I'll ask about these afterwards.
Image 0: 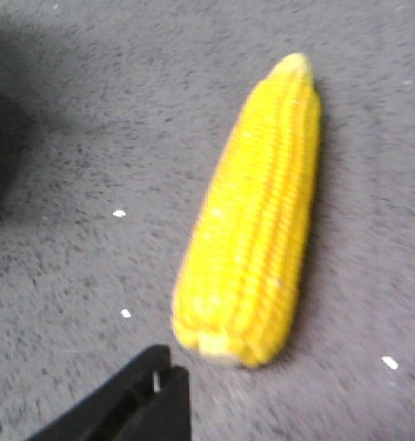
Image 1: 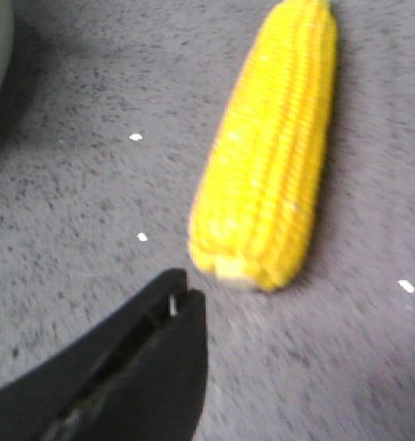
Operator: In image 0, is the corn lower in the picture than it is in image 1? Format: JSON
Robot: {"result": "yes"}
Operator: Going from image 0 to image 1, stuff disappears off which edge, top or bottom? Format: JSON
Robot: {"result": "top"}
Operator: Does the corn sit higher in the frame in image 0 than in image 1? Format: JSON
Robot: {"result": "no"}
